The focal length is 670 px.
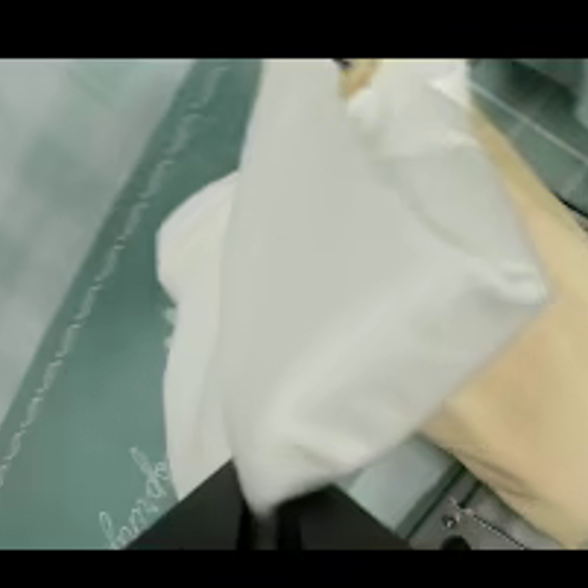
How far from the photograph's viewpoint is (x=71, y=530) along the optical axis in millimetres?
568

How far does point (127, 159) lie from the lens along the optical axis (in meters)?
0.516

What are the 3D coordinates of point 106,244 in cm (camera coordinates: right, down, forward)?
(-14.8, -3.9, 52.7)

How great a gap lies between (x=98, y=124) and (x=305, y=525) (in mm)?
442

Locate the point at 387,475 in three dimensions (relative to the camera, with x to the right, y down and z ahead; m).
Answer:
(0.069, 0.133, 0.488)

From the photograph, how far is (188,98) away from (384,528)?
419 mm

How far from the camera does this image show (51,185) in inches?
20.88

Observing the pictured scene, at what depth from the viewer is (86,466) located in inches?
21.91

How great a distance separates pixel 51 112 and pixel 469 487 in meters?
0.421

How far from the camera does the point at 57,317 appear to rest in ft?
1.783

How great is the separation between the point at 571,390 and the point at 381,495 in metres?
0.160

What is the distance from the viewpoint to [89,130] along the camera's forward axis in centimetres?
51.8

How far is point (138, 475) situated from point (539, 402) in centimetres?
32.4

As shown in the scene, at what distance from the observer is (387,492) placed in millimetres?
488

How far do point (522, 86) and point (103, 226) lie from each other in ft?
1.036

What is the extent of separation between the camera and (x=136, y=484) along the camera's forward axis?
0.552 meters

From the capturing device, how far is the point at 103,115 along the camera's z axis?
20.25 inches

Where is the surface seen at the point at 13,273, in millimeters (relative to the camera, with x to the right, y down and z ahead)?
(-232, -17, 547)
